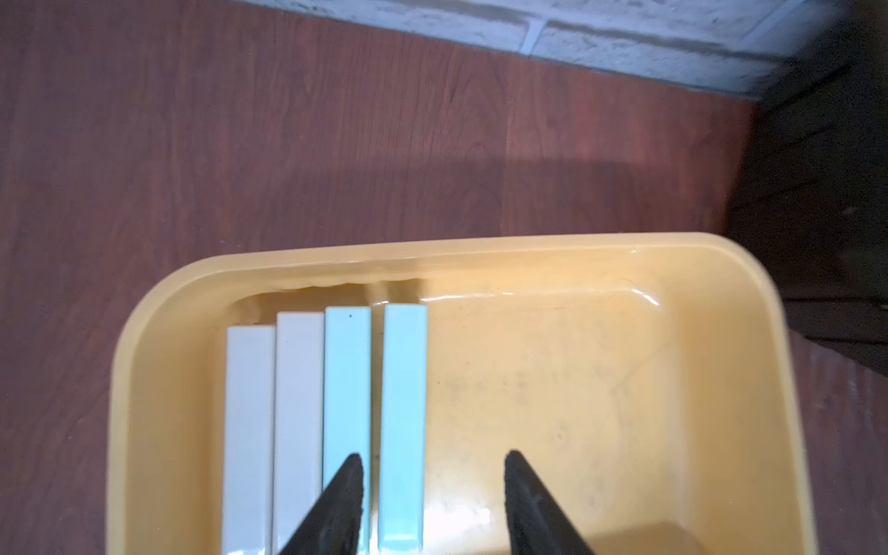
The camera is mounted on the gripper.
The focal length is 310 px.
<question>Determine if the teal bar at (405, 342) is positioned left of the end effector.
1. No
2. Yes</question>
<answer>2. Yes</answer>
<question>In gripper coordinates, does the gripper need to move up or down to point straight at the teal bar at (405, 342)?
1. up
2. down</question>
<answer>2. down</answer>
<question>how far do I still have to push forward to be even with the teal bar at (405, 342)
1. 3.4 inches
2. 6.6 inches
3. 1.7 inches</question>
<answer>1. 3.4 inches</answer>
